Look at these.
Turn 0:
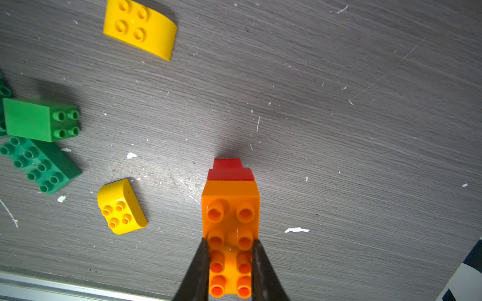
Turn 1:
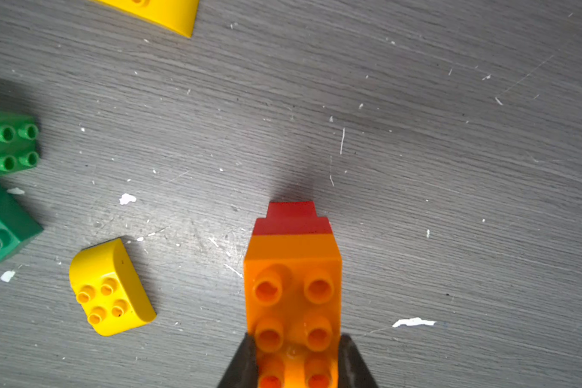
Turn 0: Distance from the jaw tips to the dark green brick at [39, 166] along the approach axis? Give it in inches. 3.2in more.
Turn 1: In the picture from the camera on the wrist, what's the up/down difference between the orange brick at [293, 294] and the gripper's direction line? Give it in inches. Just 0.8in up.
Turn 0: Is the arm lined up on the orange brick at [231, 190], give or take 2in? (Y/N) Y
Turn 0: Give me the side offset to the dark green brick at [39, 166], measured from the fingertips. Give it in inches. About 7.8in left.
